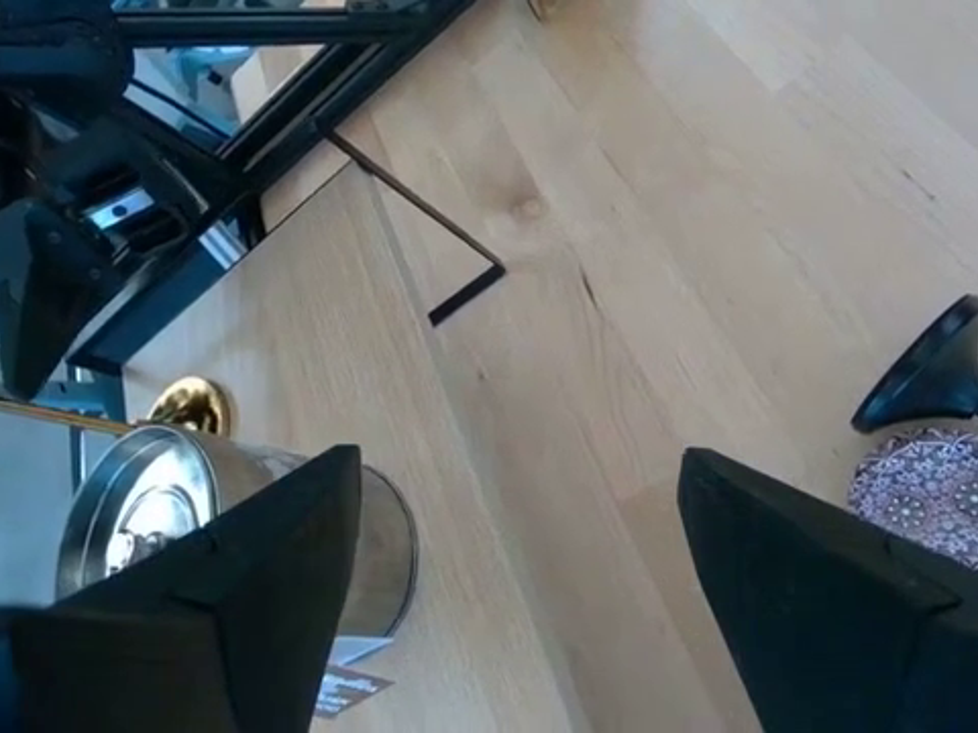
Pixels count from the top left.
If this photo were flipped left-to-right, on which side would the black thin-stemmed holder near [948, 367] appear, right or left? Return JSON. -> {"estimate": "left"}
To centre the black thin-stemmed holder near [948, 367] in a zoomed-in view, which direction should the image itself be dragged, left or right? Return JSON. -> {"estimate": "left"}
